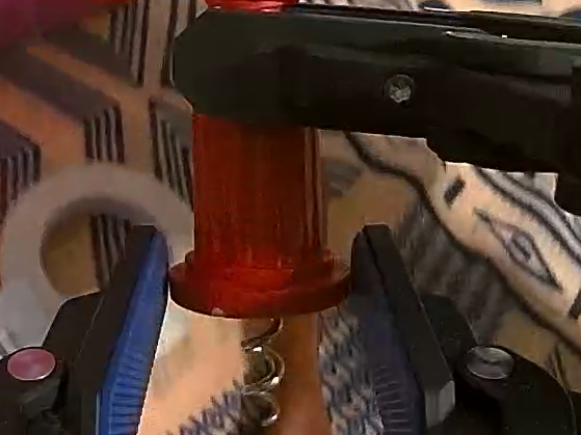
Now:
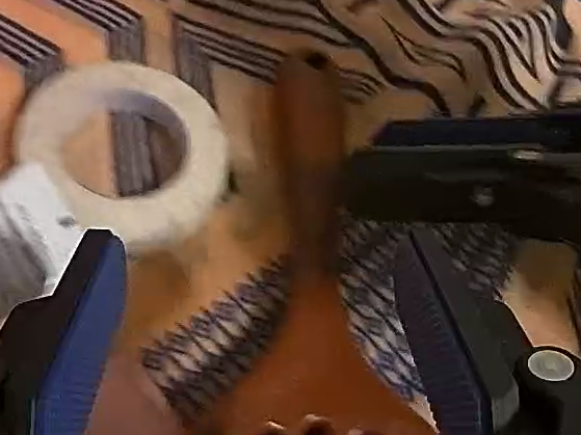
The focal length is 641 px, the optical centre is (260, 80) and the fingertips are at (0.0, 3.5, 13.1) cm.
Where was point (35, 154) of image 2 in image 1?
[19, 267]
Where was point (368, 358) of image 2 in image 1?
out of view
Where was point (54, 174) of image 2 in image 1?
[39, 290]
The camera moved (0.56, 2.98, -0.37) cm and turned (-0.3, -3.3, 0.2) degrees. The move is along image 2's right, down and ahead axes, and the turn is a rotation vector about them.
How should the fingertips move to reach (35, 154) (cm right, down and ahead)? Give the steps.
In image 1: (19, 267)
Lens distortion: too large to triangulate
Depth ≈ 16.5 cm
Right of the camera ≈ -6.1 cm
Down from the camera ≈ 2.0 cm
Offset = (right, down, depth) − fingertips = (-6.1, 2.0, 16.5) − (0.0, 3.5, 13.1) = (-6.1, -1.5, 3.4) cm
Between the fingers? no
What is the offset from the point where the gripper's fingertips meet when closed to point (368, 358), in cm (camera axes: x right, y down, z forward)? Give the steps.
In image 1: out of view, so can't triangulate
Depth ≈ 15.9 cm
Right of the camera ≈ 2.9 cm
Down from the camera ≈ 7.5 cm
Offset = (right, down, depth) − fingertips = (2.9, 7.5, 15.9) − (0.0, 3.5, 13.1) = (2.9, 4.0, 2.8) cm
Between the fingers? no
